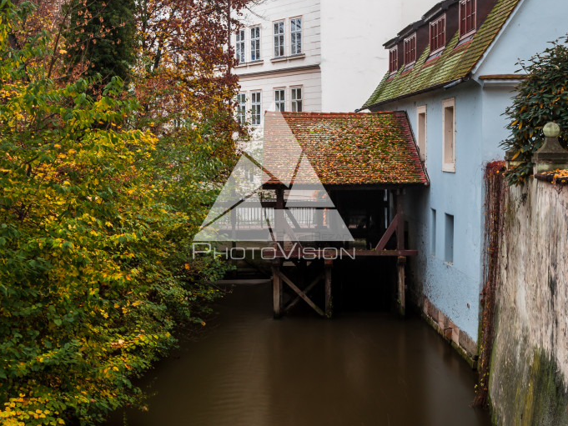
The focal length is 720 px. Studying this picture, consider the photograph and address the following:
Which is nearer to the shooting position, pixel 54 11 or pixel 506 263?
pixel 506 263

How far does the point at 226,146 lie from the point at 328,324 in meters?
5.75

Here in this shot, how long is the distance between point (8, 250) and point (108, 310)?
284 cm

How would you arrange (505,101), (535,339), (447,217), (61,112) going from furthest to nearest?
(447,217)
(505,101)
(535,339)
(61,112)

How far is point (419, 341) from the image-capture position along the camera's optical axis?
17.0 m

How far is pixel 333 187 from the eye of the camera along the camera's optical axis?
17.7 m

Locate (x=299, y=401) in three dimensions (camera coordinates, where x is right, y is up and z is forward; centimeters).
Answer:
(28, -352, 1366)

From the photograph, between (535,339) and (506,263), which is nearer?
(535,339)

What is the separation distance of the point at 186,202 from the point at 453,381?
21.3 ft

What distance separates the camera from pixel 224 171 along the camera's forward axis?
20.2 metres

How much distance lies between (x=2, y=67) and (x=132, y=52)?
9113 millimetres

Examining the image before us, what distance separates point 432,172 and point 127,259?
934cm

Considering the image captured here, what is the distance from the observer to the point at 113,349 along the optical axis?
373 inches

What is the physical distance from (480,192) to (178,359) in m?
7.34

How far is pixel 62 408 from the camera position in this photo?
787cm

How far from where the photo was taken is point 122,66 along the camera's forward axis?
1568 centimetres

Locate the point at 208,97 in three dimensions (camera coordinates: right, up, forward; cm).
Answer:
(-219, 335, 2063)

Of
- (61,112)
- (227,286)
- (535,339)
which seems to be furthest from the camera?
(227,286)

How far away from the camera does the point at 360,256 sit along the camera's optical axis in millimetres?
19780

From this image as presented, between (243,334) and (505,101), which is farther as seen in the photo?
(243,334)

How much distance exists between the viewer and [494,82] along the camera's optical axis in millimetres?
13249

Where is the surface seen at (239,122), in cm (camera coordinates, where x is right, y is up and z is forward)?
(-140, 287, 2264)

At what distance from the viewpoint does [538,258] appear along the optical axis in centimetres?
893
